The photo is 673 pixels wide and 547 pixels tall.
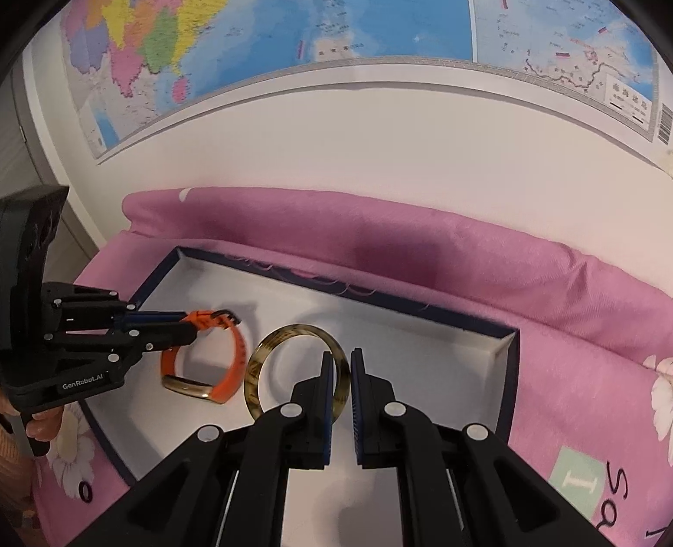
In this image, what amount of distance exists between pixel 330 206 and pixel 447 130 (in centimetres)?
11.2

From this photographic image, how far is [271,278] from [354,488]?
5.93 inches

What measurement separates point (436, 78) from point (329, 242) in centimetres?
15.8

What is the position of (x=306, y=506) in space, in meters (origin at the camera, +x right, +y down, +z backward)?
(-0.017, 0.124, -0.101)

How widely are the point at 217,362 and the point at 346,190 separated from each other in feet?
0.563

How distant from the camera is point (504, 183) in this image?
0.490 feet

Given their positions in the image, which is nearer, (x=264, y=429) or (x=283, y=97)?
(x=264, y=429)

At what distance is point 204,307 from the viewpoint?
0.208 meters

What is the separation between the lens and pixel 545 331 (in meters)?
0.133

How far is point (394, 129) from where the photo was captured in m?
0.164

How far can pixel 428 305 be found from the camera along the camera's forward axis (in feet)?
0.474

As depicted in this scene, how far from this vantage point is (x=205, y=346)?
0.182m

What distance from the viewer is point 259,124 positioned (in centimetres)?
20.6

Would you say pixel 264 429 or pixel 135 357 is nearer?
pixel 264 429

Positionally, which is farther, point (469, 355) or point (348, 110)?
point (348, 110)

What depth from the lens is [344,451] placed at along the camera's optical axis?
121 millimetres

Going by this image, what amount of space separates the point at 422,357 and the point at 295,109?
8.03 inches

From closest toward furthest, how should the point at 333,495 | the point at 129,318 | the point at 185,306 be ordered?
the point at 333,495 → the point at 129,318 → the point at 185,306

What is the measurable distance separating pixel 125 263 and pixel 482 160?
16.88 inches

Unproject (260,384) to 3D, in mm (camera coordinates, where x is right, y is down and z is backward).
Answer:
(-49, 71, -155)

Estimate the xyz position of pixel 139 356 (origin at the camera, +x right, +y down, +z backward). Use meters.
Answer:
(-0.117, 0.046, -0.120)

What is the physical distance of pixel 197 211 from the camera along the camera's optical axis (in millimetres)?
303

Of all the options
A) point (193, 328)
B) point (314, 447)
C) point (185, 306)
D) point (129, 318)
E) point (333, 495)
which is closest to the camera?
point (314, 447)
